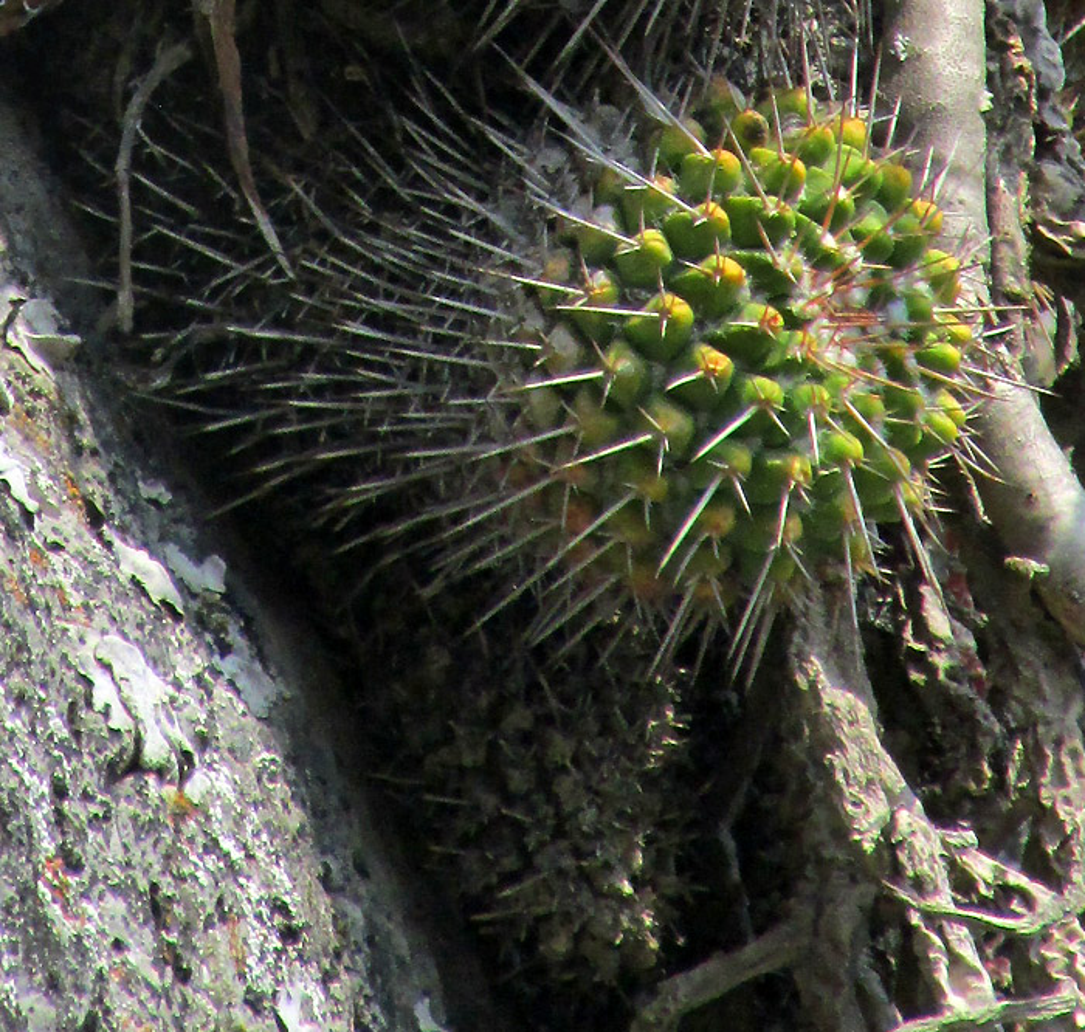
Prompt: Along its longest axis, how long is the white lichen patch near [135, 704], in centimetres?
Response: 2.6 cm

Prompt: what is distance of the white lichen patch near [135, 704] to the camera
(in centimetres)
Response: 35.6 cm

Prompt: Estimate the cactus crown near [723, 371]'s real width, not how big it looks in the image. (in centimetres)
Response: 10.2 cm

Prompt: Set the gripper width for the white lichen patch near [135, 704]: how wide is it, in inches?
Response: 0.4 in

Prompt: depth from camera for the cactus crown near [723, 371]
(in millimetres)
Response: 353 mm

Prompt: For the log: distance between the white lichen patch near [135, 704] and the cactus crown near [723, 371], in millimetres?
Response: 108 mm

